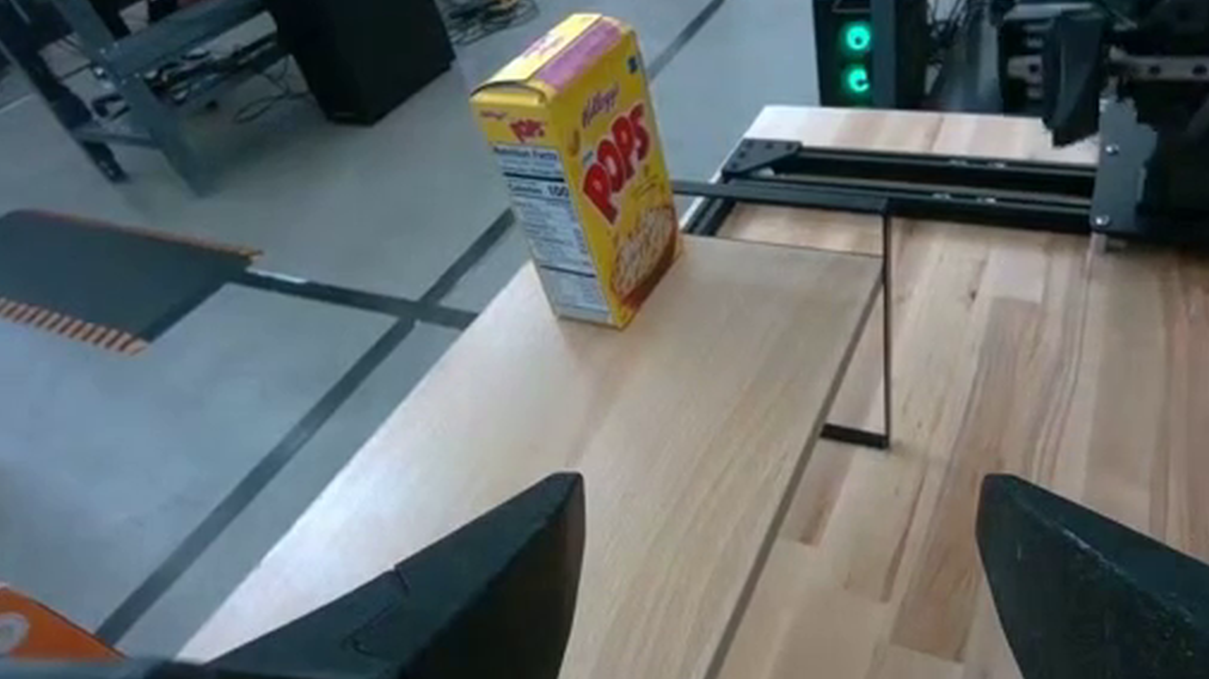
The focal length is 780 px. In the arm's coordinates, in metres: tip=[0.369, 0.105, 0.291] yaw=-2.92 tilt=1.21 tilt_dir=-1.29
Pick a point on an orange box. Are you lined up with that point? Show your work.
Orange box: pixel (8, 625)
Where the gripper would land if lowered vertically: below the image
Offset right in the image: about -0.179 m
Offset up in the image: about 0.022 m
Image right, in the arm's axes = (cos(yaw), sin(yaw)) = (cos(-2.92), sin(-2.92)) = (-0.976, -0.220)
Image up, in the arm's axes = (-sin(yaw), cos(yaw)) = (0.220, -0.976)
Move = offset right * image right + offset up * image up = -0.179 * (-0.976, -0.220) + 0.022 * (0.220, -0.976) = (0.180, 0.018) m
Goal = tip + move = (0.369, 0.105) + (0.180, 0.018) = (0.549, 0.123) m
Length of the move = sqrt(0.180^2 + 0.018^2) = 0.181 m
Lined up (within 0.02 m)? 0.181 >= 0.02, so no
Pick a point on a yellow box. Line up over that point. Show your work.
Yellow box: pixel (565, 104)
Where the gripper would land if lowered vertically: below the image
Offset right in the image: about -0.079 m
Offset up in the image: about 0.238 m
Image right, in the arm's axes = (cos(yaw), sin(yaw)) = (cos(-2.92), sin(-2.92)) = (-0.976, -0.220)
Image up, in the arm's axes = (-sin(yaw), cos(yaw)) = (0.220, -0.976)
Move = offset right * image right + offset up * image up = -0.079 * (-0.976, -0.220) + 0.238 * (0.220, -0.976) = (0.129, -0.215) m
Goal = tip + move = (0.369, 0.105) + (0.129, -0.215) = (0.498, -0.110) m
Length of the move = sqrt(0.129^2 + (-0.215)^2) = 0.251 m
Already lined up (within 0.02 m)? 0.251 >= 0.02, so no
